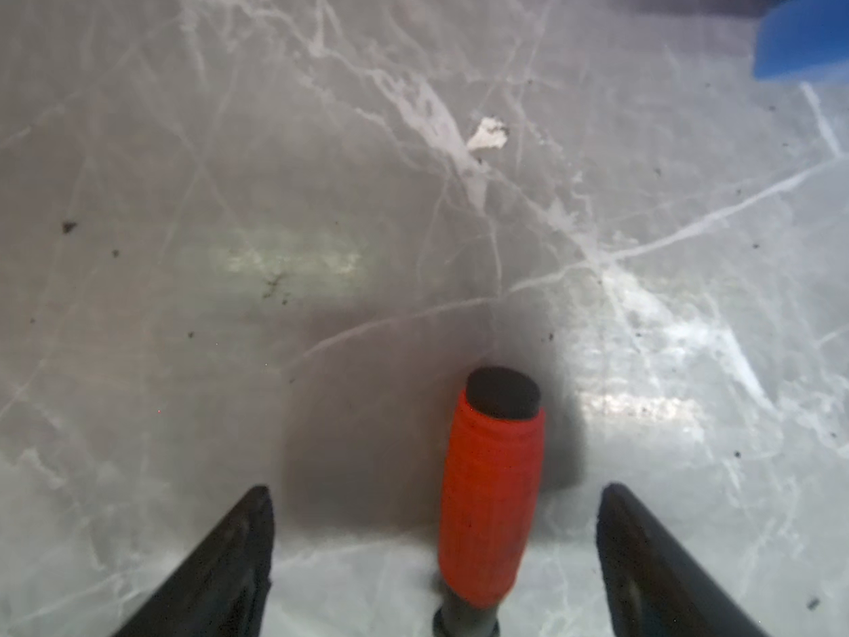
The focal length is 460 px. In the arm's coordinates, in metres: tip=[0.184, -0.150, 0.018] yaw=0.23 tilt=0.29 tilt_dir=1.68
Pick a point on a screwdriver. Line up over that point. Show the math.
Screwdriver: pixel (491, 501)
Where the gripper would land: (440, 516)
Offset right in the picture ≈ 0.009 m
Offset up in the picture ≈ 0.008 m
Picture right, in the arm's axes = (cos(yaw), sin(yaw)) = (cos(0.23), sin(0.23)) = (0.974, 0.228)
Picture up, in the arm's axes = (-sin(yaw), cos(yaw)) = (-0.228, 0.974)
Move = offset right · picture right + offset up · picture up = 0.009 · (0.974, 0.228) + 0.008 · (-0.228, 0.974) = (0.007, 0.010) m
Target = tip + move = (0.184, -0.150) + (0.007, 0.010) = (0.191, -0.140) m
Distance to move = √(0.007² + 0.010²) = 0.012 m
Already lined up (within 0.02 m)? 0.012 < 0.02, so yes
